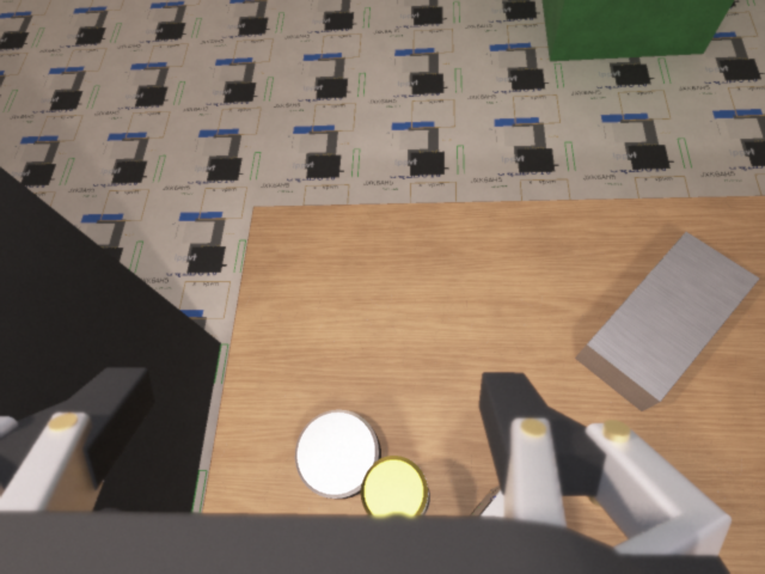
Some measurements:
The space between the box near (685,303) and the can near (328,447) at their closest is 22.9 cm.
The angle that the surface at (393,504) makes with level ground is 0°.
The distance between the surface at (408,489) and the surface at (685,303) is 34.2 cm.
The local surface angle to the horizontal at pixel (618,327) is 0°.
